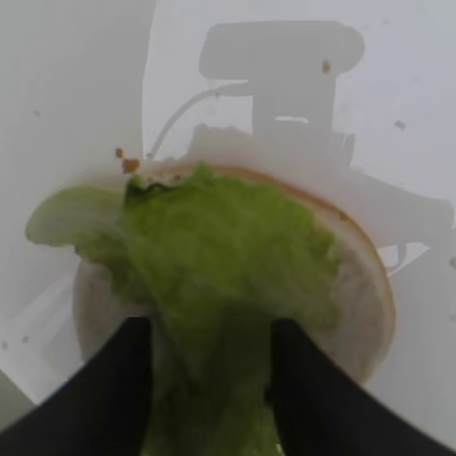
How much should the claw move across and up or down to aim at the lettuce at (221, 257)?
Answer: 0.2 cm right; 2.7 cm up.
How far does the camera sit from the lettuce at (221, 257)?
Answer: Approximately 10.9 cm.
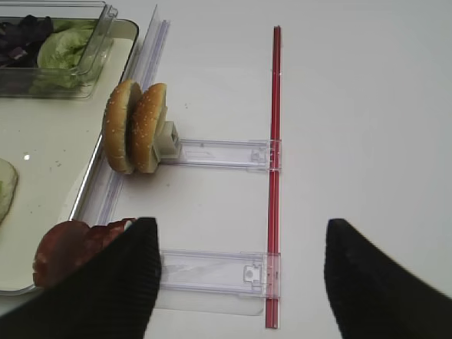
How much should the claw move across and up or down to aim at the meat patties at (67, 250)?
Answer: 13.1 cm left; 10.5 cm down.
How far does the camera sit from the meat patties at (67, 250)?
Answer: Approximately 28.4 cm.
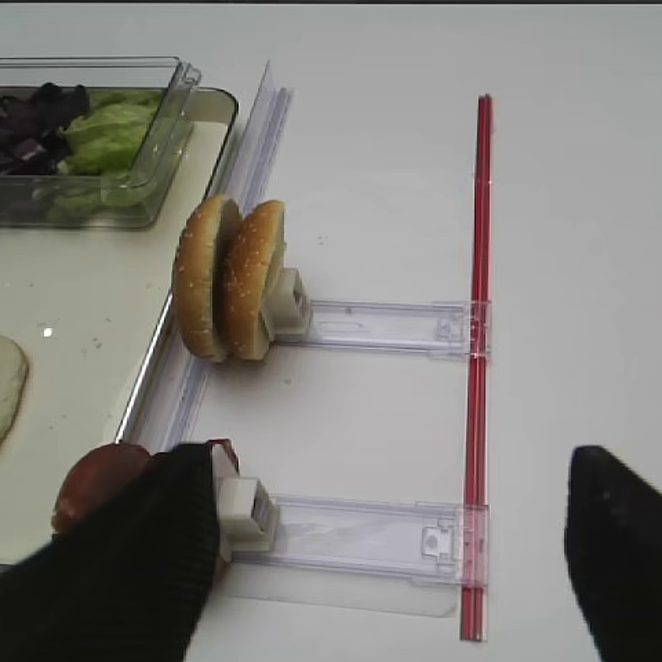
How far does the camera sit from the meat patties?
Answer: Approximately 29.0 cm.
